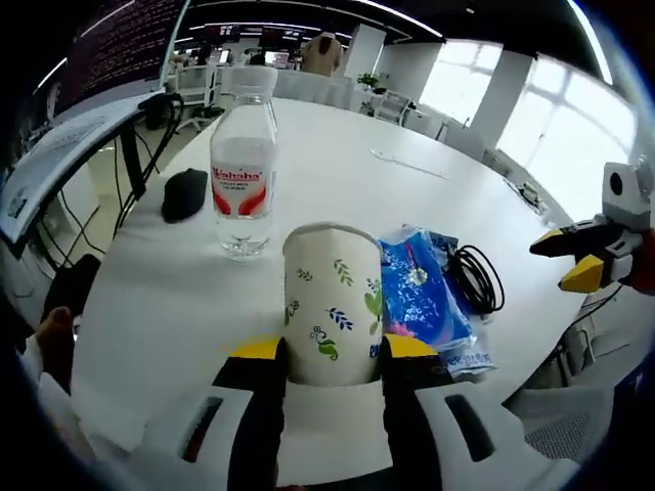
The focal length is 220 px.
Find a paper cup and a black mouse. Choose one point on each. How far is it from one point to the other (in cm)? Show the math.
Paper cup: pixel (333, 288), depth ≈ 9.7 cm
Black mouse: pixel (185, 189), depth ≈ 21.7 cm
Gap across the image ≈ 20.4 cm
Depth gap = 21.7 − 9.7 = 12.0 cm
Straight-line distance = √(gap across the image² + depth gap²) = √(20.4² + 12.0²) = 23.7 cm
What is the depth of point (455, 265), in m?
0.25
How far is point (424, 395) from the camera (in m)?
0.06
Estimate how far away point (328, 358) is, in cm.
8.6
